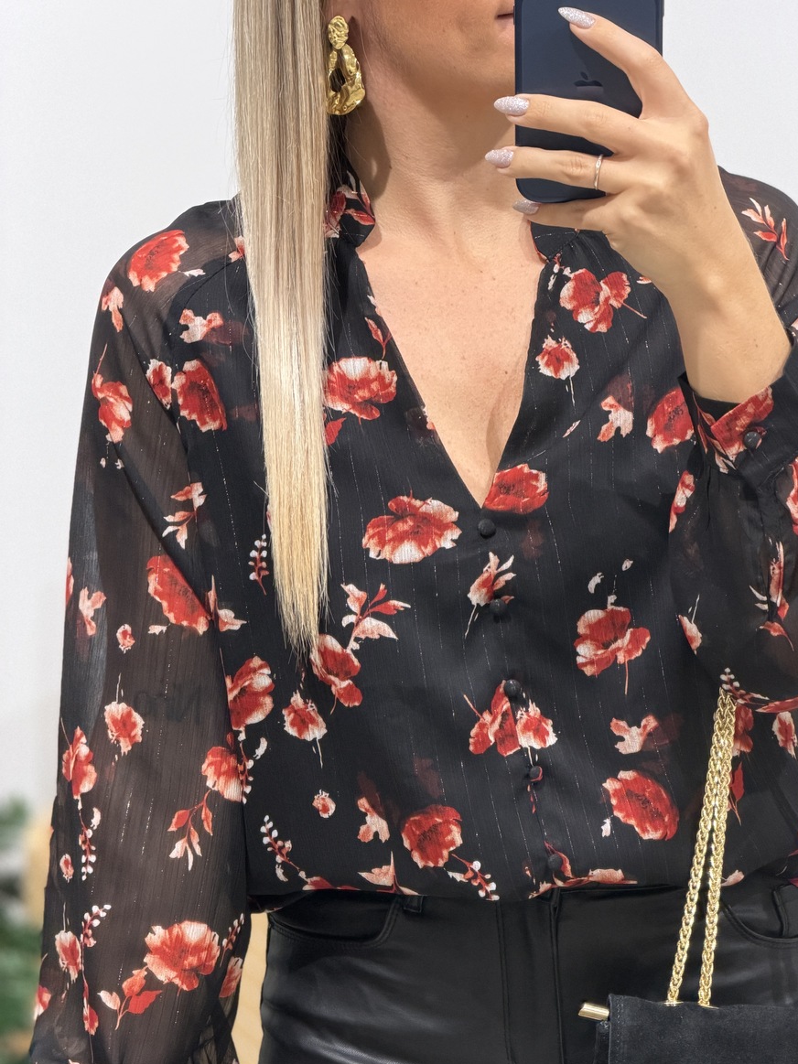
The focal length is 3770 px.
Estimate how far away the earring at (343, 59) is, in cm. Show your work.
Edge pixels: (342, 16), (342, 115)
Actual span ≈ 5.6 cm
Apparent span = 115 - 16 = 99 px
Depth = focal length · actual span / apparent span = 3770 · 5.6 / 99 = 213.3 cm
